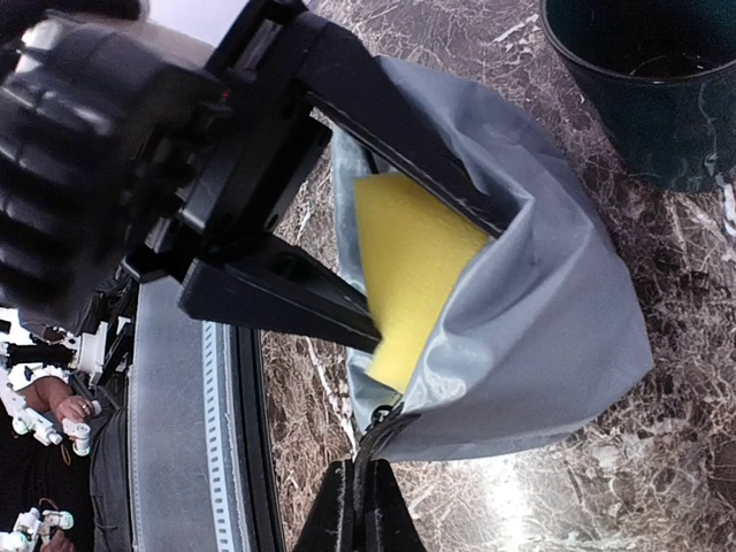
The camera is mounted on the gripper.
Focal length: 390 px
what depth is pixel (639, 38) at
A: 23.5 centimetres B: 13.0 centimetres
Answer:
B: 13.0 centimetres
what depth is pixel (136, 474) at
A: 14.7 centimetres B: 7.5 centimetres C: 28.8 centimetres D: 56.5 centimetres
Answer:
D: 56.5 centimetres
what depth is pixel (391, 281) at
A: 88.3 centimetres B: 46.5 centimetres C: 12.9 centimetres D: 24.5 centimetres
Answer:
C: 12.9 centimetres
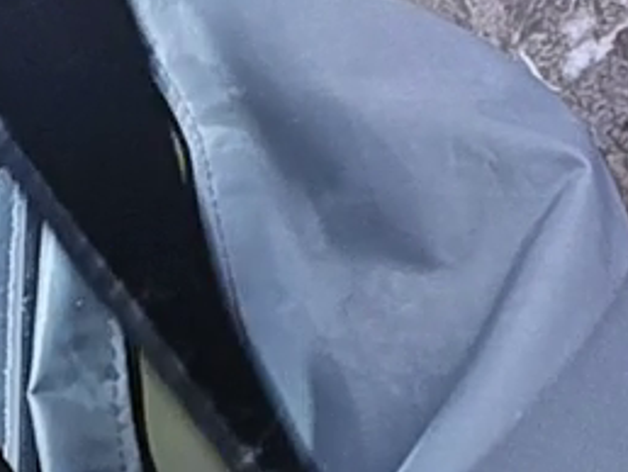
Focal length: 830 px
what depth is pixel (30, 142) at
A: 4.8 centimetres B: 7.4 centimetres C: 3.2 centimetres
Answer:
B: 7.4 centimetres
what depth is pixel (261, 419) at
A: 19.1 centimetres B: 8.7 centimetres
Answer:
B: 8.7 centimetres
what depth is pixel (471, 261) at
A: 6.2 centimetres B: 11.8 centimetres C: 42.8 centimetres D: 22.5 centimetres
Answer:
B: 11.8 centimetres
